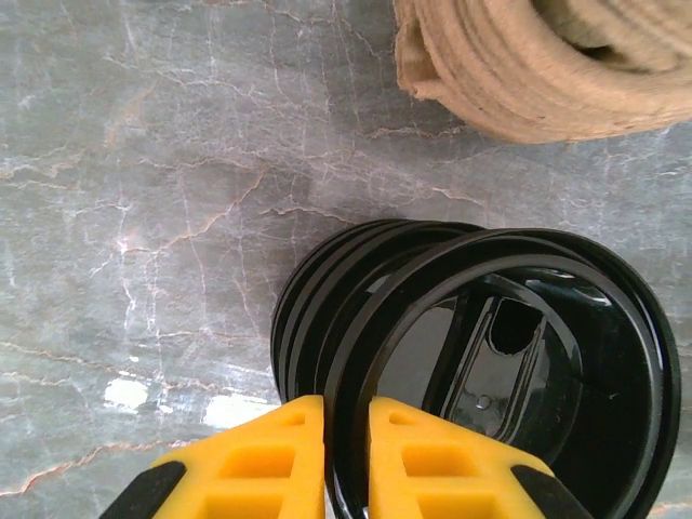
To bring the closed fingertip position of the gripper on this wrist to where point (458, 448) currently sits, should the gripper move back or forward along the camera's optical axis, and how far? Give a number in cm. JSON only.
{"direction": "back", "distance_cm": 2.4}

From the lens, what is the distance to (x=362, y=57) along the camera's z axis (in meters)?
0.162

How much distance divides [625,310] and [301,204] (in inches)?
4.44

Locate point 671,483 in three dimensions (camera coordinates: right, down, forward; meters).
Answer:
(0.174, 0.118, 0.223)

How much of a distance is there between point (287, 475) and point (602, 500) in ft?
0.288

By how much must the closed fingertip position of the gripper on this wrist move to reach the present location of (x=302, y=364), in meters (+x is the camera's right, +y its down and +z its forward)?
(-0.011, -0.007, 0.020)

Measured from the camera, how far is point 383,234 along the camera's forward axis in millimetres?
123

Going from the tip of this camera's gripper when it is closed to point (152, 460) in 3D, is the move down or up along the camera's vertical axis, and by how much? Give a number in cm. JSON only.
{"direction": "down", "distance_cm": 4.9}

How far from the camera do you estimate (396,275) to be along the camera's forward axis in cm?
8.6

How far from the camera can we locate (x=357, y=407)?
0.275 feet

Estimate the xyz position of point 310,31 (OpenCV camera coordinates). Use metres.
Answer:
(-0.011, -0.085, 0.158)

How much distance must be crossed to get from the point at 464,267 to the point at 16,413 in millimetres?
180

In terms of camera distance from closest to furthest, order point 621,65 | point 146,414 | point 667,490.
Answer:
point 621,65 → point 146,414 → point 667,490

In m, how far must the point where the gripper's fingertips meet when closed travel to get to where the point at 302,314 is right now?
0.043

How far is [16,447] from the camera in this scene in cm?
16.6

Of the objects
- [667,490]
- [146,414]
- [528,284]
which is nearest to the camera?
[528,284]

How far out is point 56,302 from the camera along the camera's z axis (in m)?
0.160

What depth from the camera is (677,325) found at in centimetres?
20.7

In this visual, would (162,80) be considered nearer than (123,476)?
Yes

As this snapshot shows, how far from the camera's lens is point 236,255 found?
0.167m

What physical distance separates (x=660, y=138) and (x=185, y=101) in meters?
0.202

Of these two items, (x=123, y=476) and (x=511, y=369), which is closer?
(x=511, y=369)

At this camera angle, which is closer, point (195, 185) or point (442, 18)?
point (442, 18)

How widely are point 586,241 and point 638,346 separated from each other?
2.9cm

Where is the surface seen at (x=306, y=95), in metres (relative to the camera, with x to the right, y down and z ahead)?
(-0.013, -0.063, 0.161)

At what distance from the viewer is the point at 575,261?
0.307 ft

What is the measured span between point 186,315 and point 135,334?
0.021 meters
